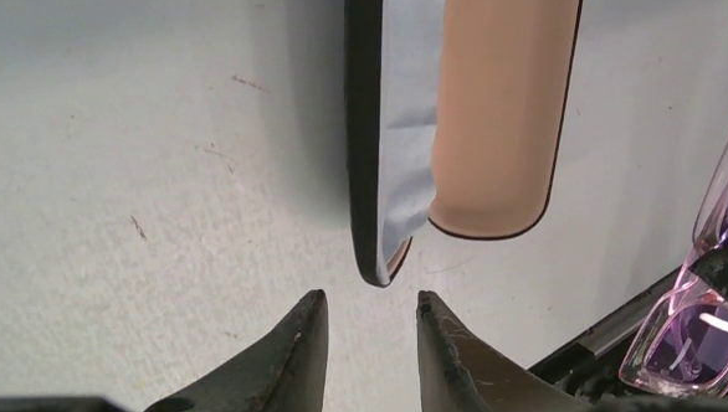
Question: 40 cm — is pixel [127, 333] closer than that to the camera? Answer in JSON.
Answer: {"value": true}

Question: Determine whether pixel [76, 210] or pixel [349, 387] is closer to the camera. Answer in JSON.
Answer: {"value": "pixel [76, 210]"}

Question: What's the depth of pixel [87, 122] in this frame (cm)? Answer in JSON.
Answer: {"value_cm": 17.5}

